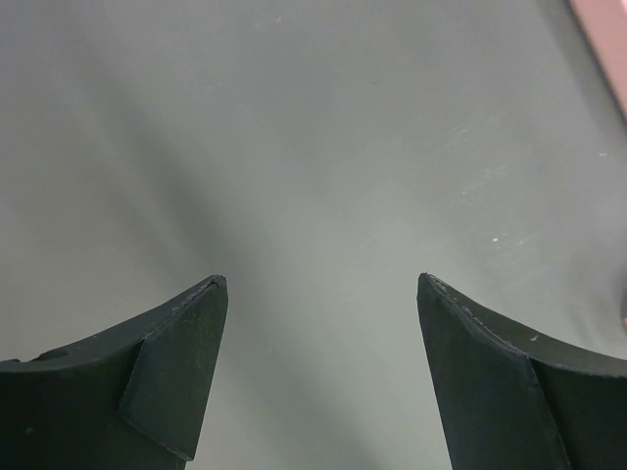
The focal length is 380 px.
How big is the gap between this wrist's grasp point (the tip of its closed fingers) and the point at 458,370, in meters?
0.062

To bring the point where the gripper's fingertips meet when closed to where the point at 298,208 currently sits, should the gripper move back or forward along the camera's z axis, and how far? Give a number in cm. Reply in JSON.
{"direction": "forward", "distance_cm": 13.4}

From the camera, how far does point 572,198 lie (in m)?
0.291

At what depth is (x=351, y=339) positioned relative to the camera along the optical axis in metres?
0.309

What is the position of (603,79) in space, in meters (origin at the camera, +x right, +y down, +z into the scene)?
(0.205, -0.112, 0.272)

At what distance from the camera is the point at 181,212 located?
0.281 meters

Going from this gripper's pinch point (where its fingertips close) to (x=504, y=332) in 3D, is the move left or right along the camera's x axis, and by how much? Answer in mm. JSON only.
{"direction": "right", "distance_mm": 42}

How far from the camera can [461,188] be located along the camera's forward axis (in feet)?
0.937

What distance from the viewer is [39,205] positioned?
275mm

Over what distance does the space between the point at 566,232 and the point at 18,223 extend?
415 millimetres

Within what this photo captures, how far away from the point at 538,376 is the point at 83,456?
80 mm

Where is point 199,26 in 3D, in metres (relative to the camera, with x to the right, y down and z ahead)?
(-0.080, -0.140, 0.253)

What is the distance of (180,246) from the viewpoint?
28.6 centimetres

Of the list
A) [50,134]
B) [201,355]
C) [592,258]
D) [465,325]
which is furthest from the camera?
[592,258]

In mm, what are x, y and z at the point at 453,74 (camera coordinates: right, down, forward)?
(95, -113, 267)

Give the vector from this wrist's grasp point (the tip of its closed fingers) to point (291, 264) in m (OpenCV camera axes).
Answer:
(-0.022, 0.003, 0.144)

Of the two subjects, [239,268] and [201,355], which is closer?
[201,355]

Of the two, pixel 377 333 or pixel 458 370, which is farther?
pixel 377 333

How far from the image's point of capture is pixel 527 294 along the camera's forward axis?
0.307 metres

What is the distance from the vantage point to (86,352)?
0.075 m

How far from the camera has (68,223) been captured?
10.96 inches

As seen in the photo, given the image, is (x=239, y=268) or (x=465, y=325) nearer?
(x=465, y=325)

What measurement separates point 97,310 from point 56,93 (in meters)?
0.160

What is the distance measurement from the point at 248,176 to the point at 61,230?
0.144 metres

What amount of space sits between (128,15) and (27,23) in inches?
2.57

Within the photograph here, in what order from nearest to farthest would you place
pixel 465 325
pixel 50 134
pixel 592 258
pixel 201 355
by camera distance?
pixel 465 325
pixel 201 355
pixel 50 134
pixel 592 258

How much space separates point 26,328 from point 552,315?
420 mm
